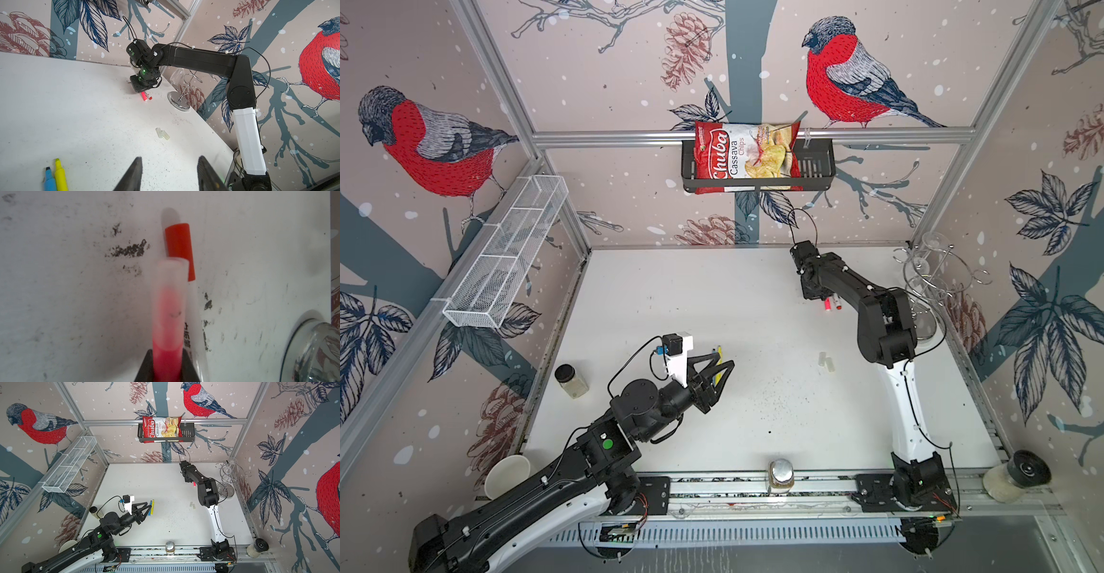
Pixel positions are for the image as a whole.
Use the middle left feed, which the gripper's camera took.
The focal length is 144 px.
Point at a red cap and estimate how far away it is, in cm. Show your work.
Pixel: (179, 246)
Opposite edges: (168, 254), (192, 251)
Apparent size = sqrt((192 - 168)^2 + (254 - 251)^2) = 24 px
True size ≈ 1.7 cm
Depth = focal length * true size / apparent size = 144 * 1.7 / 24 = 10.2 cm
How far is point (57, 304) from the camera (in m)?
0.082
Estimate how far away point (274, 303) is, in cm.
17.2
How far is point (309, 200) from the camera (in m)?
0.204
